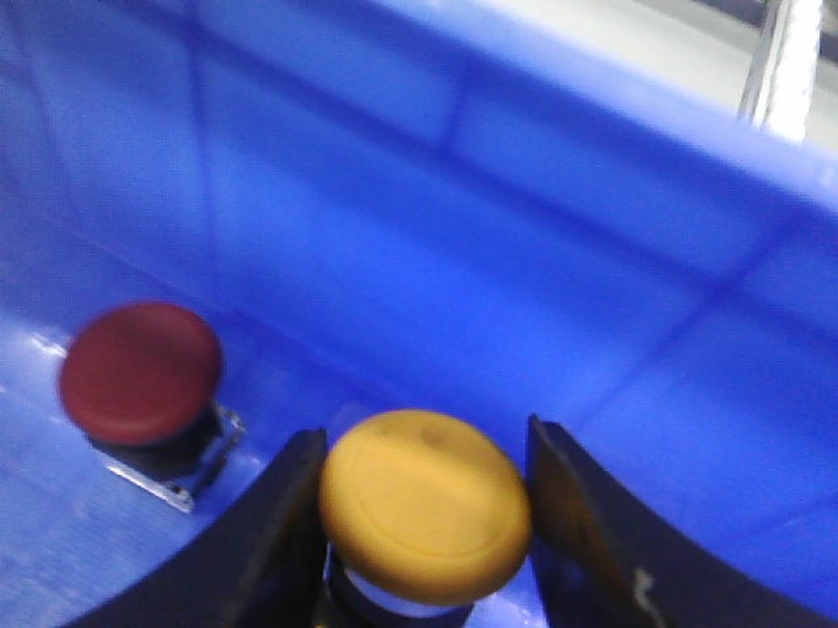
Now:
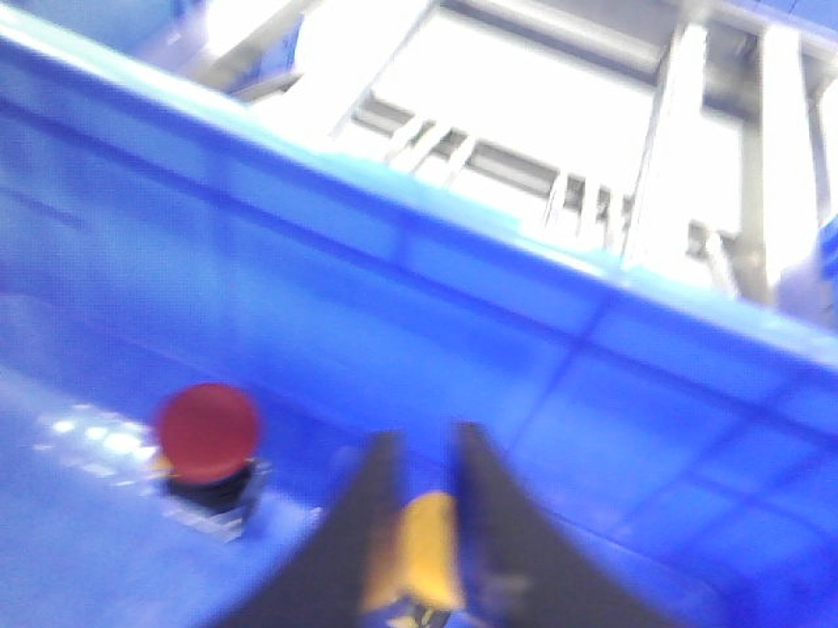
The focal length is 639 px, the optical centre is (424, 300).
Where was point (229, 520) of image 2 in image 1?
[182, 488]
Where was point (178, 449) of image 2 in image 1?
[85, 393]
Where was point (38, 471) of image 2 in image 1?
out of view
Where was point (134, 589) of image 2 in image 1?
[46, 565]
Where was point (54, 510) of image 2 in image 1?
out of view
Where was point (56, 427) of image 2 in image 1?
out of view
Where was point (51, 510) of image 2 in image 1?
out of view
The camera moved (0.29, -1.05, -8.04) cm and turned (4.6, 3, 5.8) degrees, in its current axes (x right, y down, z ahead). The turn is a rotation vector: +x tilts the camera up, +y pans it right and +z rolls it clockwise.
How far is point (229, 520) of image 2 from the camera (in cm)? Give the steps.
Match in image 1: (182, 488)
Lens distortion: small
With the camera's turn undone = (182, 488) rotated by (-4.6, -3, -5.8) degrees = (159, 577)
Parallax in x = 159 - 229 = -70 px
Pixels from centre = 159 - 424 = -265 px
Depth = (focal length × move right - pixels from centre × move ahead) / parallax = (639 × 0.29 - (-265) × (-8.04)) / (-70) = (185.31 - 2130.6) / (-70) = -1945.29 / (-70) = 27.8 cm
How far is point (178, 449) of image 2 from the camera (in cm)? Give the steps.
Match in image 1: (85, 393)
Lens distortion: small
With the camera's turn undone = (85, 393) rotated by (-4.6, -3, -5.8) degrees = (49, 487)
Parallax in x = 49 - 178 = -129 px
Pixels from centre = 49 - 424 = -375 px
Depth = (focal length × move right - pixels from centre × move ahead) / parallax = (639 × 0.29 - (-375) × (-8.04)) / (-129) = (185.31 - 3015) / (-129) = -2829.69 / (-129) = 21.9 cm
